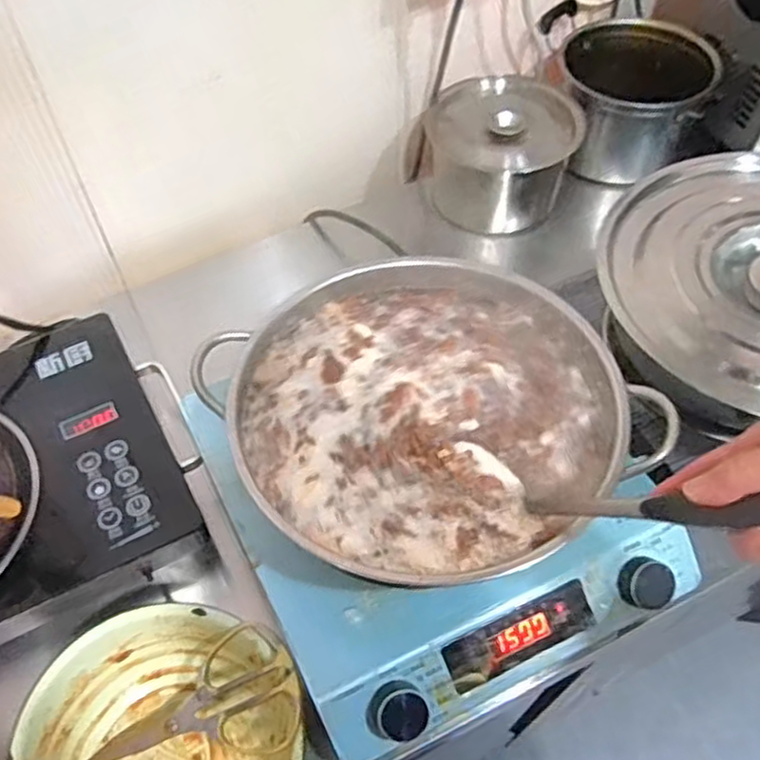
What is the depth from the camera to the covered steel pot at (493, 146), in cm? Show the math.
Opposite edges: (424, 131), (585, 131)
Actual size parallel to the image plane ≈ 19.2 cm
Size in the image = 585 - 424 = 161 px
Focal length ≈ 700 px
Distance from the camera = focal length * actual size / size in the image = 700 * 19.2 / 161 = 83.5 cm
